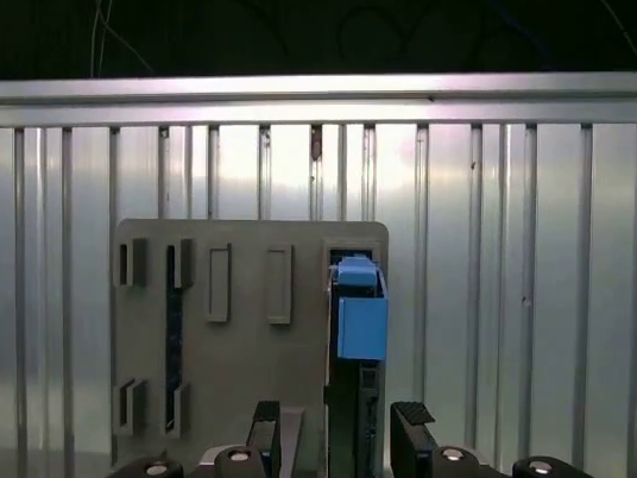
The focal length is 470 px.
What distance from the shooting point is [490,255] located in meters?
0.36

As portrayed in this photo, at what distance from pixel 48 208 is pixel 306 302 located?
0.22 metres

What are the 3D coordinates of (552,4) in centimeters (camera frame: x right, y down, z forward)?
(56.7, -57.1, 114.7)

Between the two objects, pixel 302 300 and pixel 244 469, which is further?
pixel 302 300

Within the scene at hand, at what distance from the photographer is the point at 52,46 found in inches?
48.24

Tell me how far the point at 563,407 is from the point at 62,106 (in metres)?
0.45

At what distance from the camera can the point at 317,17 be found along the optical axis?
3.854 feet

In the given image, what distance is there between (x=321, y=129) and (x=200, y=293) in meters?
0.16

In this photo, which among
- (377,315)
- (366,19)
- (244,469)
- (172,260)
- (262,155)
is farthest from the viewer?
(366,19)

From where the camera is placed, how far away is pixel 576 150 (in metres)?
0.35

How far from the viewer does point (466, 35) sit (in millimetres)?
1157

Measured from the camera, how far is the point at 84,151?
0.37 meters

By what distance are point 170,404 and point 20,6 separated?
4.440ft

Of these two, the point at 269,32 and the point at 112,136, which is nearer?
the point at 112,136

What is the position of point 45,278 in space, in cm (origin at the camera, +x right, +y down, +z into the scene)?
(-22.0, 3.2, 37.2)

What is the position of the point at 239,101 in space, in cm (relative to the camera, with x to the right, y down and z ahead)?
(-6.1, -10.7, 36.4)

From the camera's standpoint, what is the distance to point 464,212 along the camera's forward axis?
0.36 metres

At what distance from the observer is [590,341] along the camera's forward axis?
354mm

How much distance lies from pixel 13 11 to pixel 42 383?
4.188ft

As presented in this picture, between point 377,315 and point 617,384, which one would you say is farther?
point 617,384

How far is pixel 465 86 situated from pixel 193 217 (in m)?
0.23

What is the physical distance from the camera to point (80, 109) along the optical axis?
367 millimetres

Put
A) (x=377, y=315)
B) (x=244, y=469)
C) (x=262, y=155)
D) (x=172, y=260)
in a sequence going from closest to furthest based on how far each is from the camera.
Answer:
(x=244, y=469)
(x=377, y=315)
(x=172, y=260)
(x=262, y=155)
